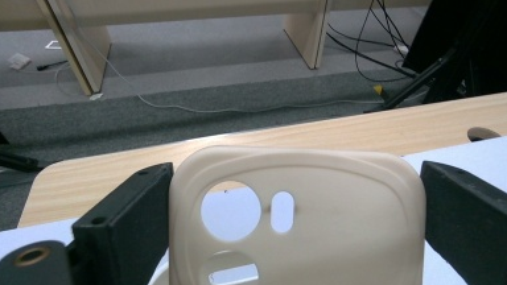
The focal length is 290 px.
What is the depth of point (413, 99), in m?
1.467
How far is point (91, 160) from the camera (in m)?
0.347
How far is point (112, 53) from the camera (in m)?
1.719
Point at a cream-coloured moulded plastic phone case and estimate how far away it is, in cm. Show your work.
Position in the image: (341, 265)
Opposite edges: (170, 230), (423, 230)
Apparent size = 423 - 170 = 253 px
True size ≈ 7.8 cm
Distance = focal length · true size / apparent size = 290 · 7.8 / 253 = 8.9 cm
